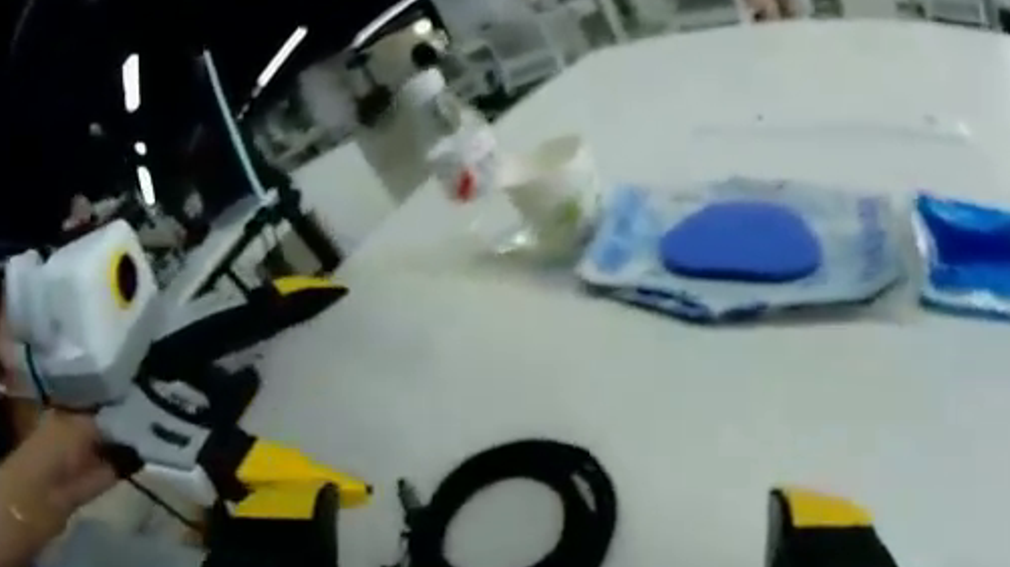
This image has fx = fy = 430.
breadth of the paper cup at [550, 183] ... 6.1 centimetres
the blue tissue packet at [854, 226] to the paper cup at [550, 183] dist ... 20.9 centimetres
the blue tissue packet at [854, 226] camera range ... 22.0 centimetres
